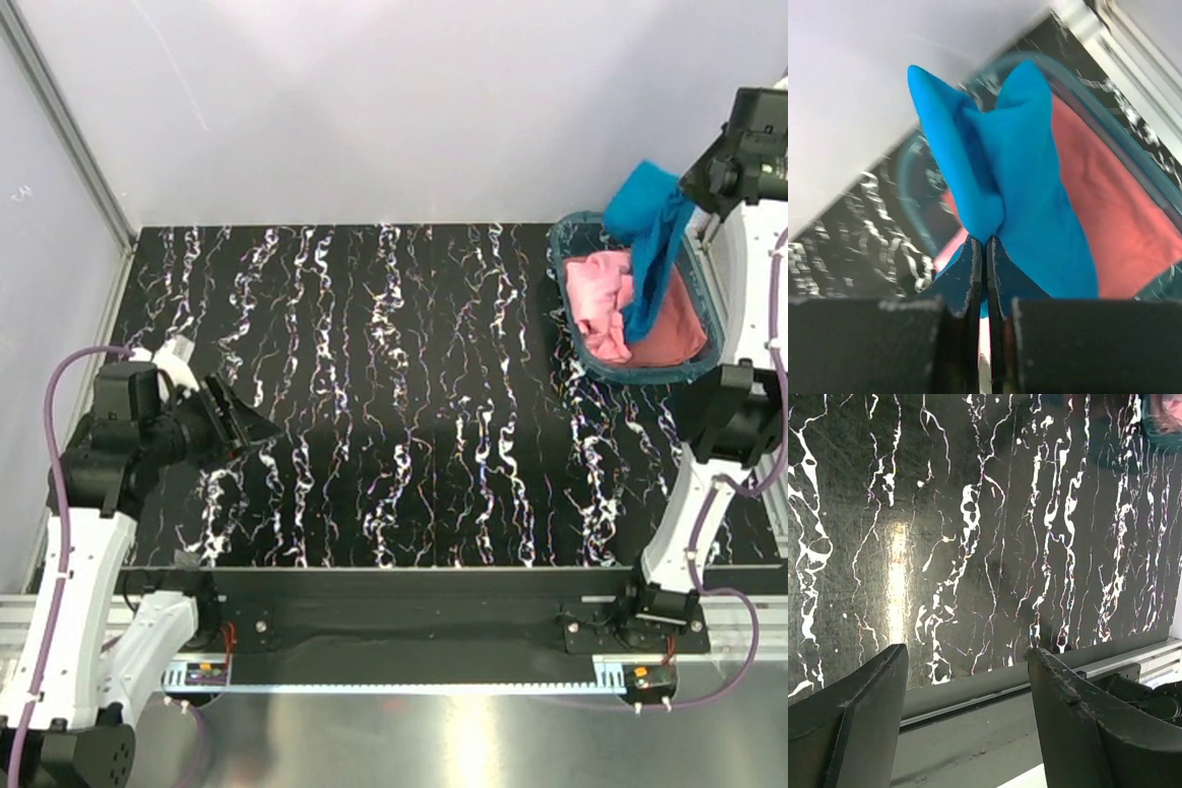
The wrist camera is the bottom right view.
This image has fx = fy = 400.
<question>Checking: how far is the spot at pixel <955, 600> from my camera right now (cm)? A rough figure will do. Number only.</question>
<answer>41</answer>
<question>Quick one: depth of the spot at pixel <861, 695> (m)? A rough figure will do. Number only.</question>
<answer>0.09</answer>
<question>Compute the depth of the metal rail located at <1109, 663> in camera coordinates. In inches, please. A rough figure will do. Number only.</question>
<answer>26</answer>
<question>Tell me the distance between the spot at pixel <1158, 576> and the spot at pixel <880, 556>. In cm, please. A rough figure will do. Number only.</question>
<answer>56</answer>
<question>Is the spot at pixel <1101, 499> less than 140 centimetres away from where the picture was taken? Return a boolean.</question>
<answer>True</answer>
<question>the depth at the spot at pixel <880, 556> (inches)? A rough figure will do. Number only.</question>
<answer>13</answer>
